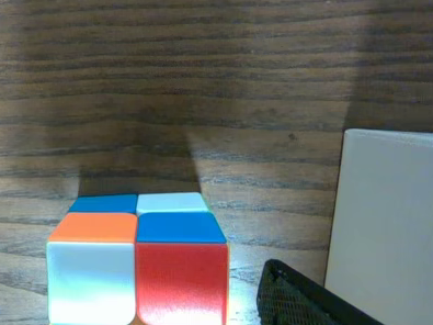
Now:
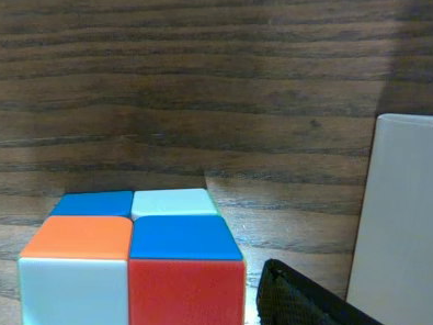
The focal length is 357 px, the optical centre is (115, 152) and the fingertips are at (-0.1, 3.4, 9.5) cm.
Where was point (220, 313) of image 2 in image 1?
[210, 284]
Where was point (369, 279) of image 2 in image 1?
[344, 273]
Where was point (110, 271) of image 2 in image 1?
[120, 252]
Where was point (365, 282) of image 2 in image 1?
[337, 274]
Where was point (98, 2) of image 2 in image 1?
[109, 34]
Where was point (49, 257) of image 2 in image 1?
[72, 241]
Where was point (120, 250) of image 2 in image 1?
[128, 236]
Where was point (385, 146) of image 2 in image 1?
[351, 157]
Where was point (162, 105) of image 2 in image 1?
[162, 121]
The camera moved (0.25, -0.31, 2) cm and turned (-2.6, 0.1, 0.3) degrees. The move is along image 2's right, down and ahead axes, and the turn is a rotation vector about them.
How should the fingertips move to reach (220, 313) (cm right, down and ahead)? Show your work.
In image 1: (210, 284)
Lens distortion: small
Corrected for the turn = (210, 284) rotated by (2.6, -0.1, -0.3) degrees = (209, 265)
Parallax in y = 265 - 313 = -48 px
Pixels from centre = 265 - 152 = 113 px
Depth = (focal length · move down - pixels from centre · move ahead) / parallax = (357 · (-0.31) - 113 · 2) / (-48) = (-110.67 - 226) / (-48) = -336.67 / (-48) = 7.0 cm
Right of the camera = (x - centre x) · depth / focal length = (220 - 115) · 7.0 / 357 = 2.1 cm
Down from the camera = (y - centre y) · depth / focal length = (313 - 152) · 7.0 / 357 = 3.2 cm
Offset = (right, down, depth) - fingertips = (2.1, 3.2, 7.0) - (-0.1, 3.4, 9.5) = (2.2, -0.2, -2.5) cm
Would closing now pinch that exact spot? maybe
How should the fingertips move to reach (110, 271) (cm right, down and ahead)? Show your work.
In image 1: (120, 252)
Lens distortion: small
Corrected for the turn = (120, 252) rotated by (2.6, -0.1, -0.3) degrees = (120, 235)
Parallax in y = 235 - 271 = -36 px
Pixels from centre = 235 - 152 = 83 px
Depth = (focal length · move down - pixels from centre · move ahead) / parallax = (357 · (-0.31) - 83 · 2) / (-36) = (-110.67 - 166) / (-36) = -276.67 / (-36) = 7.7 cm
Right of the camera = (x - centre x) · depth / focal length = (110 - 115) · 7.7 / 357 = -0.1 cm
Down from the camera = (y - centre y) · depth / focal length = (271 - 152) · 7.7 / 357 = 2.6 cm
Offset = (right, down, depth) - fingertips = (-0.1, 2.6, 7.7) - (-0.1, 3.4, 9.5) = (0.0, -0.8, -1.8) cm
Would closing now pinch that exact spot? maybe
